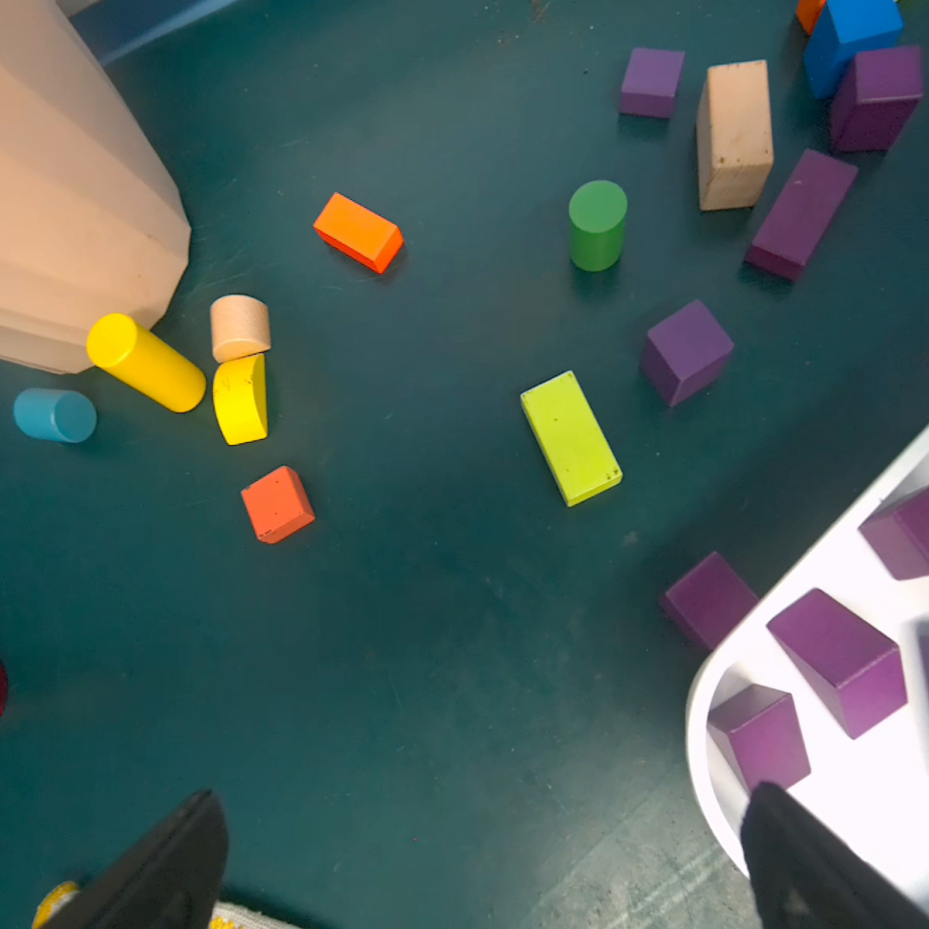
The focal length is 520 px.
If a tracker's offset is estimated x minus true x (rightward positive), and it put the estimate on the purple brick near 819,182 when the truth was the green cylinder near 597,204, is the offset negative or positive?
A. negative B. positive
B.

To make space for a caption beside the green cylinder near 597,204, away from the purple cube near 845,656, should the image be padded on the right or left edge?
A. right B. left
B.

